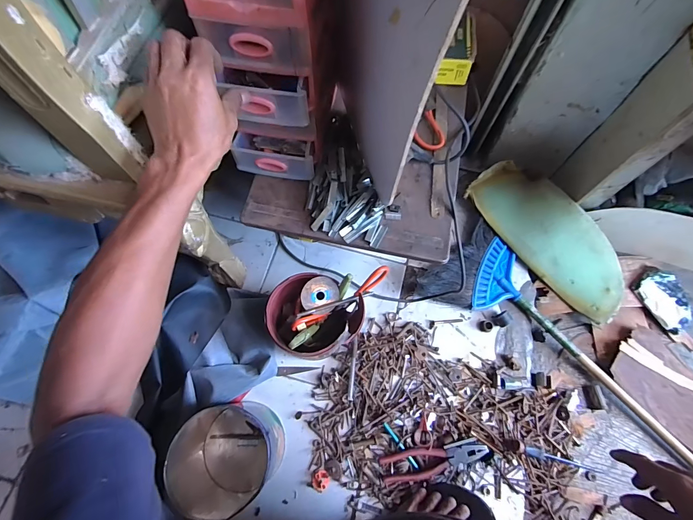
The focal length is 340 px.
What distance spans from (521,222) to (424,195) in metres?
0.33

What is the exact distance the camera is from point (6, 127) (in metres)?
0.35

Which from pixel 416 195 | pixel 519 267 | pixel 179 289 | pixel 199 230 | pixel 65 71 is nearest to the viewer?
pixel 65 71

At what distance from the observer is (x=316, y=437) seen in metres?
0.63

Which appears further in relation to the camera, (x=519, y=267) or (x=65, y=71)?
(x=519, y=267)

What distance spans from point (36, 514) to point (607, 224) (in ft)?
3.29

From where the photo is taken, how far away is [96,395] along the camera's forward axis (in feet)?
0.89

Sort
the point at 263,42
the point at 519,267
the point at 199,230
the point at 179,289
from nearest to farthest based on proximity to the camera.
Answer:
the point at 263,42, the point at 199,230, the point at 179,289, the point at 519,267

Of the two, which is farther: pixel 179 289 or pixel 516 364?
pixel 516 364

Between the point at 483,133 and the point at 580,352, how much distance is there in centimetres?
51.9

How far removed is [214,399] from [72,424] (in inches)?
14.94

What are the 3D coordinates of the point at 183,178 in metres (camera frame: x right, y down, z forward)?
(-0.159, -0.080, 0.329)

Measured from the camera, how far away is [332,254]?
767 millimetres

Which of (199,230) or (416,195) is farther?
(416,195)

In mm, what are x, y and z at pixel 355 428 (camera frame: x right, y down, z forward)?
(16, 316, 633)

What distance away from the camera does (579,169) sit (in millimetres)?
720

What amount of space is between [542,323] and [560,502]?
12.77 inches

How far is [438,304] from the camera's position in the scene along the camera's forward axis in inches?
28.98

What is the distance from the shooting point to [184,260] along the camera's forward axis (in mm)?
622

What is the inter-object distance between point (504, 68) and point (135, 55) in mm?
612

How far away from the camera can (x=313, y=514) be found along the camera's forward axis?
1.923 feet

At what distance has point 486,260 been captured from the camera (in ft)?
2.48

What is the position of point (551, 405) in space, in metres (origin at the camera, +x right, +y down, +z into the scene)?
(0.407, 0.288, 0.668)
